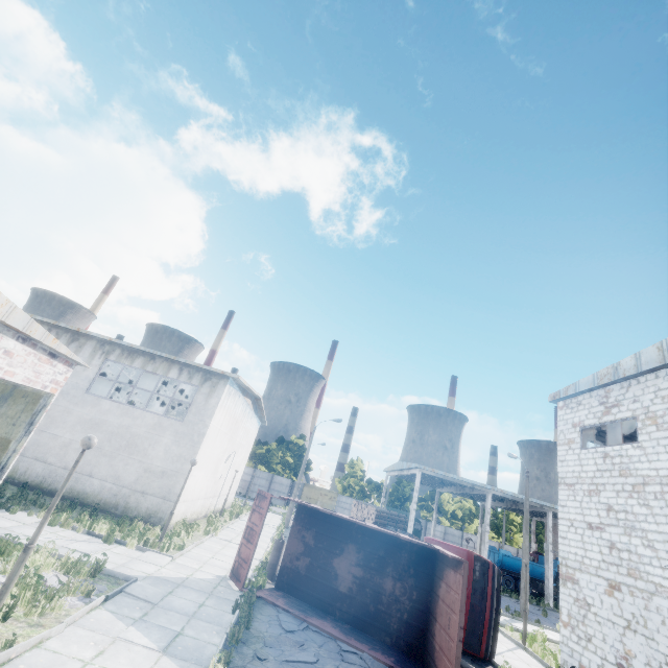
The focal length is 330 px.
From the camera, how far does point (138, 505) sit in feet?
53.1

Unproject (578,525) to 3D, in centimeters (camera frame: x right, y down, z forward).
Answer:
(1033, 809, 1410)

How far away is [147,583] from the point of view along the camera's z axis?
32.2ft

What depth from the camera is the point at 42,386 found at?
8.19m

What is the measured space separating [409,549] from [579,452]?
31.5ft

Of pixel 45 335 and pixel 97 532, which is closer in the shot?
pixel 45 335

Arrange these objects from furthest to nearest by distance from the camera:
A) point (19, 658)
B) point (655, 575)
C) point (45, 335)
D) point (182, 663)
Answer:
point (655, 575) > point (45, 335) > point (182, 663) > point (19, 658)

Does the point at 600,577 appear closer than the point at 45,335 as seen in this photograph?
No

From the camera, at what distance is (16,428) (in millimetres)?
4898

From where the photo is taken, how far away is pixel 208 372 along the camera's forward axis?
19.1 meters

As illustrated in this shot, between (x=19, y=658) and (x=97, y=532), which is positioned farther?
(x=97, y=532)

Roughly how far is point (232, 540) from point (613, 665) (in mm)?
16465

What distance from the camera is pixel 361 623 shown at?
1082cm

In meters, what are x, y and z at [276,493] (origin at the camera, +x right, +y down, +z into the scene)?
(-8.06, 22.16, 46.50)

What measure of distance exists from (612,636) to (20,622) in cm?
1714

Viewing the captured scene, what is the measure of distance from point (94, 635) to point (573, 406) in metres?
19.3

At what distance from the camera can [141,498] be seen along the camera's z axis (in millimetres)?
16312

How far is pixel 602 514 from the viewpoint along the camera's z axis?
13.2 m

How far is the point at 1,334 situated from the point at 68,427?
1344 centimetres

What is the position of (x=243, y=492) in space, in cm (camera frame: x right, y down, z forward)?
(-1249, 2187, 4619)

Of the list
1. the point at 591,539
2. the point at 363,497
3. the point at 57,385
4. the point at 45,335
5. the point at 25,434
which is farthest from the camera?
the point at 363,497

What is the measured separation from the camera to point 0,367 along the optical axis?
23.1ft

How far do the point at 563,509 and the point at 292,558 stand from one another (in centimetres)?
1222
